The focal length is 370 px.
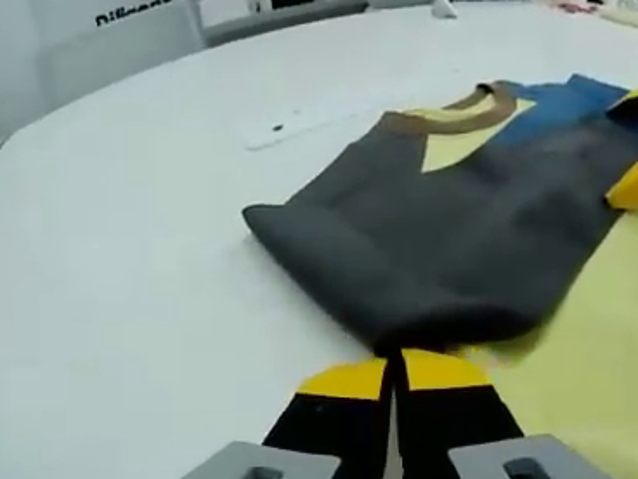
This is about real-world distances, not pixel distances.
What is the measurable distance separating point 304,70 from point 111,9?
84.78 inches

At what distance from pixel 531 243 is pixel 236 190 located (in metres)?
0.185

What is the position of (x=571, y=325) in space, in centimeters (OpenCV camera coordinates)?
(9.8, 3.8, 12.0)

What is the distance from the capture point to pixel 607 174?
0.179m

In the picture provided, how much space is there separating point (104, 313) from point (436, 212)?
188 millimetres

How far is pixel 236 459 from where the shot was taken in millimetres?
63

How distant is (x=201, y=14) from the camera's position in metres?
1.508

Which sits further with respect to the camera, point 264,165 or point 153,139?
point 153,139

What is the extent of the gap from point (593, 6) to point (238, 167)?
145.9 centimetres

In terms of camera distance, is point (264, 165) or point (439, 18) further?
point (439, 18)

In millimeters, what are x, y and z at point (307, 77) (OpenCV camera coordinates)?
(-19, -198, 423)

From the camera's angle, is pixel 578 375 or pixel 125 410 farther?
pixel 125 410

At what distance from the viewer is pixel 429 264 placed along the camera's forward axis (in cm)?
15.6

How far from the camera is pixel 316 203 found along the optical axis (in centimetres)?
21.1

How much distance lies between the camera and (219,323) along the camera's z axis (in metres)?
0.162

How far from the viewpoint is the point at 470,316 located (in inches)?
4.73

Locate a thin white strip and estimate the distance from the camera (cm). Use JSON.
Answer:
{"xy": [274, 134], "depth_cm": 30.2}

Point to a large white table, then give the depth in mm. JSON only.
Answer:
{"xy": [82, 294], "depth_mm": 189}

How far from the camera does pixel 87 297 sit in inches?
7.33
